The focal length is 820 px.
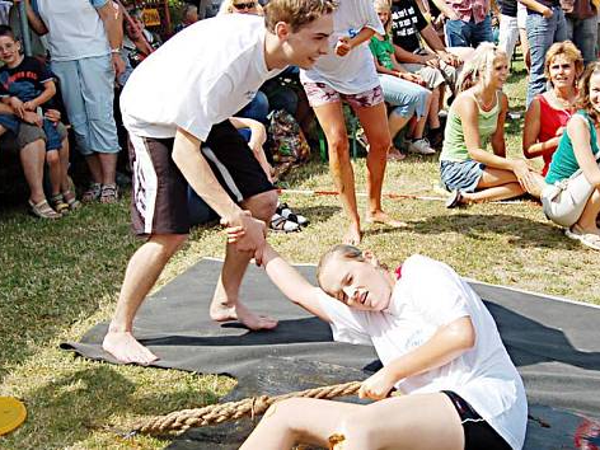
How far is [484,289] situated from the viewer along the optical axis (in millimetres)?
3946

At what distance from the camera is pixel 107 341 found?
3368 millimetres

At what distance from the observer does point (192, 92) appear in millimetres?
2905

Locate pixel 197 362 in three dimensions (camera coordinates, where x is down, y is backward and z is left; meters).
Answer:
(0.55, -3.27, 0.41)

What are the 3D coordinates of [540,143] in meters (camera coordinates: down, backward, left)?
(-0.55, -5.49, -1.61)

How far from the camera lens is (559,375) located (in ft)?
9.93

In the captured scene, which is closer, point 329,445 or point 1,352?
point 329,445

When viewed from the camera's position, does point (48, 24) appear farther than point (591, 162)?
Yes

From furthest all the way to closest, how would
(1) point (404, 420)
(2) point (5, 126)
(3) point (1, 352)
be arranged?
(2) point (5, 126) > (3) point (1, 352) > (1) point (404, 420)

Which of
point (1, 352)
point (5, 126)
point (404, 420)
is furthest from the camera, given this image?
point (5, 126)

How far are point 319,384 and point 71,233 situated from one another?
9.35ft

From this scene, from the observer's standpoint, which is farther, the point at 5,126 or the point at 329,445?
the point at 5,126

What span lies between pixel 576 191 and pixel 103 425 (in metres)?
2.99

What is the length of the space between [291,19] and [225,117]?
1.47 feet

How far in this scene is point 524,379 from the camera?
3.02m

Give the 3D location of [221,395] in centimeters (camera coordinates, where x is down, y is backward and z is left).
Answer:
(64, -307, 29)

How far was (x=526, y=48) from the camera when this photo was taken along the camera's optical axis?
280 inches

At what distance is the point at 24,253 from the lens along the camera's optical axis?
490 centimetres

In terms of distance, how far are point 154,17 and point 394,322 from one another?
731cm

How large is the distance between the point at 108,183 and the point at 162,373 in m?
3.16

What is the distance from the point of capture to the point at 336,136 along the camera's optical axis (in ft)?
15.4

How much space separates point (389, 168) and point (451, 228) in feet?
5.49

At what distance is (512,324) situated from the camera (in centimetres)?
354
